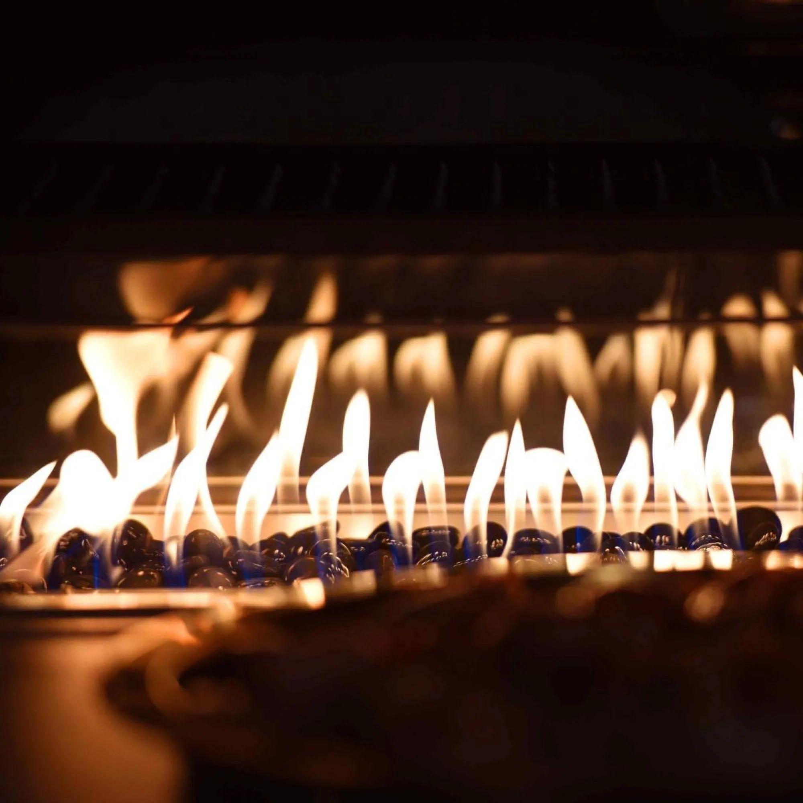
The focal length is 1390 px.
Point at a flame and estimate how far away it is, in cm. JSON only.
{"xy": [296, 420], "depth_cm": 58.2}
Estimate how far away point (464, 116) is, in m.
0.56
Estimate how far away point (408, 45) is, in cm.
58.0
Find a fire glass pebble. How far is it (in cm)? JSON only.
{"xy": [707, 534], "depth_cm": 52.0}
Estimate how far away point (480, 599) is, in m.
0.38
